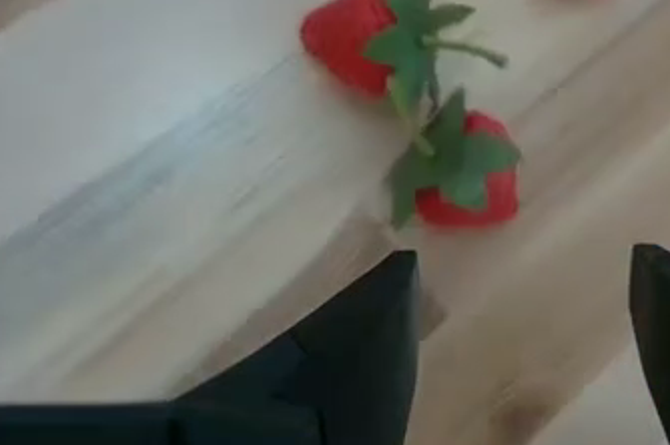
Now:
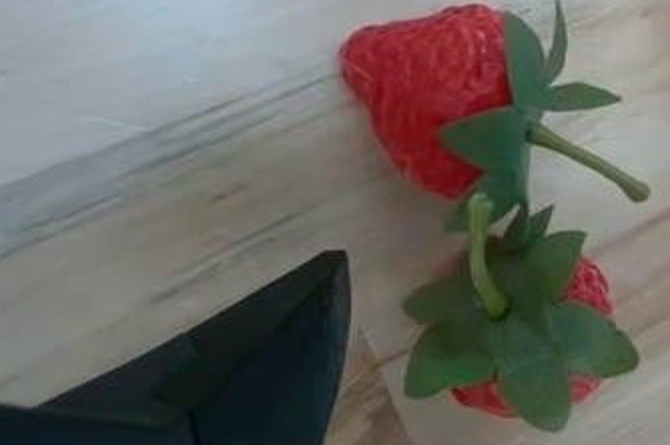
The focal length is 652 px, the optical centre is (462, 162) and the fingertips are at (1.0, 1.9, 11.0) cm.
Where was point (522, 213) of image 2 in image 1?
[434, 94]
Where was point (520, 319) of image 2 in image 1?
[447, 155]
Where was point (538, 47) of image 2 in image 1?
out of view
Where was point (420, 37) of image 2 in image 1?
[340, 4]
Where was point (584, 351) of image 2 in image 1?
[490, 160]
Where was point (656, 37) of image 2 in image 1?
out of view
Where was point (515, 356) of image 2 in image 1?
[449, 175]
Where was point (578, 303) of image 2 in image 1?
[478, 132]
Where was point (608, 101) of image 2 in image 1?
[466, 11]
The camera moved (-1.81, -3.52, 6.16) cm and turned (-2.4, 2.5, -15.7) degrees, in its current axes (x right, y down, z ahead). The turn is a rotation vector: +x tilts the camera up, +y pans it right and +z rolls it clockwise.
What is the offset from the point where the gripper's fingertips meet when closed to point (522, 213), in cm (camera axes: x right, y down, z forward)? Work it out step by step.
In image 1: (434, 94)
Lens distortion: small
Without the rotation = (434, 94) rotated by (2.4, -2.5, 15.7) degrees = (429, 57)
Parallax in y = 57 - 213 = -156 px
Pixels from centre = 57 - 162 = -105 px
Depth = (focal length * move down - pixels from centre * move ahead) / parallax = (652 * (-3.52) - (-105) * 6.16) / (-156) = (-2295.04 - (-646.8)) / (-156) = -1648.24 / (-156) = 10.6 cm
Right of the camera = (x - centre x) * depth / focal length = (522 - 462) * 10.6 / 652 = 1.0 cm
Down from the camera = (y - centre y) * depth / focal length = (213 - 162) * 10.6 / 652 = 0.8 cm
From the fingertips = (right, down, depth) - fingertips = (1.0, 0.8, 10.6) - (1.0, 1.9, 11.0) = (0.0, -1.1, -0.4) cm
Is that point where the fingertips would close? maybe
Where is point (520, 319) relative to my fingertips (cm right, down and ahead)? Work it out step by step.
In image 1: (447, 155)
Lens distortion: small
Without the rotation = (447, 155) rotated by (2.4, -2.5, 15.7) degrees = (425, 120)
Parallax in y = 120 - 319 = -199 px
Pixels from centre = 120 - 162 = -42 px
Depth = (focal length * move down - pixels from centre * move ahead) / parallax = (652 * (-3.52) - (-42) * 6.16) / (-199) = (-2295.04 - (-258.72)) / (-199) = -2036.32 / (-199) = 10.2 cm
Right of the camera = (x - centre x) * depth / focal length = (520 - 462) * 10.2 / 652 = 0.9 cm
Down from the camera = (y - centre y) * depth / focal length = (319 - 162) * 10.2 / 652 = 2.5 cm
From the fingertips = (right, down, depth) - fingertips = (0.9, 2.5, 10.2) - (1.0, 1.9, 11.0) = (-0.1, 0.6, -0.8) cm
Is that point where the fingertips would close? yes
